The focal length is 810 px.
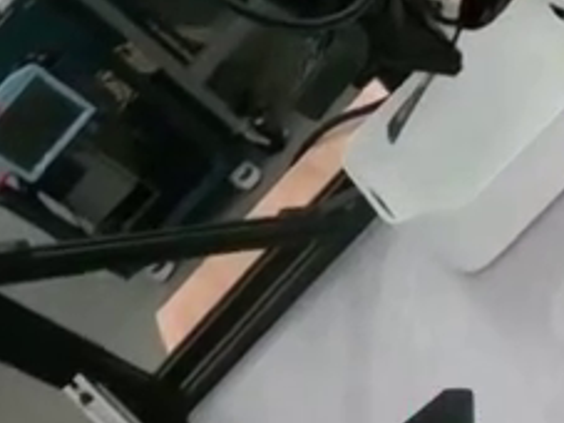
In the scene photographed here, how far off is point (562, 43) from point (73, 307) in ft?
9.343

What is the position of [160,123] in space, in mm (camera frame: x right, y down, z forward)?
(-391, -295, 2972)

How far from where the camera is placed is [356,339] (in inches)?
24.44

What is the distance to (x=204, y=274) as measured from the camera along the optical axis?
843 mm

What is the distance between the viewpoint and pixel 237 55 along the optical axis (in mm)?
3158

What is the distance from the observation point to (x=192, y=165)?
9.713 feet

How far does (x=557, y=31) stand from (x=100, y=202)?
241.7 cm

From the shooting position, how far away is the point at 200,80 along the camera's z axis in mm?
2905

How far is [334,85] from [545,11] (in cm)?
21.8

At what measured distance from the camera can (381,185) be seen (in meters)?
0.606

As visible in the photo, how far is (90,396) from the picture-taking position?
0.682m

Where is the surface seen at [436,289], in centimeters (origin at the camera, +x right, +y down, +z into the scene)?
(11.3, 5.7, 58.5)

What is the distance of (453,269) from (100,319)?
254.9 cm

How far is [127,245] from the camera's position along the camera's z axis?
0.656m

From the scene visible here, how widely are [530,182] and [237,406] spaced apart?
0.317 meters

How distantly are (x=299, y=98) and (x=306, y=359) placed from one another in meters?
0.262

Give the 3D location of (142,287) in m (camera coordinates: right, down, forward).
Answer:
(-0.457, 0.267, 2.956)

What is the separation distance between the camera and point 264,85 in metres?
3.137
